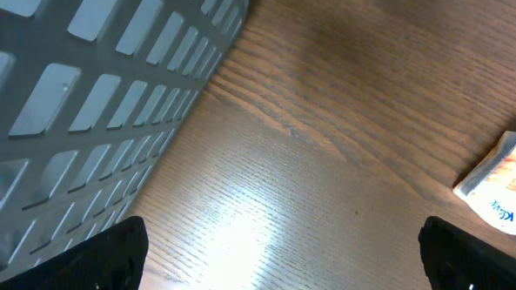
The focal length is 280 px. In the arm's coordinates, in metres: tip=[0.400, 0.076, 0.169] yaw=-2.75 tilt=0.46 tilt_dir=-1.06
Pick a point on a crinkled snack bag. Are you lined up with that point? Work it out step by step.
Crinkled snack bag: pixel (511, 181)
Going straight down, the gripper lands at: (290, 168)
Offset right in the picture: about 0.185 m
Offset up in the picture: about -0.005 m
Picture right, in the arm's axes = (cos(yaw), sin(yaw)) = (cos(-2.75), sin(-2.75)) = (-0.924, -0.382)
Picture up, in the arm's axes = (-sin(yaw), cos(yaw)) = (0.382, -0.924)
Move = offset right * picture right + offset up * picture up = 0.185 * (-0.924, -0.382) + (-0.005) * (0.382, -0.924) = (-0.173, -0.066) m
Goal = tip + move = (0.400, 0.076) + (-0.173, -0.066) = (0.227, 0.010) m
Length of the move = sqrt((-0.173)^2 + (-0.066)^2) = 0.185 m
Lined up (within 0.02 m)? 0.185 >= 0.02, so no
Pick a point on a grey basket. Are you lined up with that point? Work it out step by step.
Grey basket: pixel (117, 41)
Going straight down, the gripper lands at: (290, 168)
Offset right in the picture: about -0.067 m
Offset up in the picture: about 0.071 m
Picture right, in the arm's axes = (cos(yaw), sin(yaw)) = (cos(-2.75), sin(-2.75)) = (-0.924, -0.382)
Picture up, in the arm's axes = (-sin(yaw), cos(yaw)) = (0.382, -0.924)
Move = offset right * picture right + offset up * picture up = -0.067 * (-0.924, -0.382) + 0.071 * (0.382, -0.924) = (0.089, -0.040) m
Goal = tip + move = (0.400, 0.076) + (0.089, -0.040) = (0.489, 0.036) m
Length of the move = sqrt(0.089^2 + (-0.040)^2) = 0.098 m
Lined up (within 0.02 m)? 0.098 >= 0.02, so no
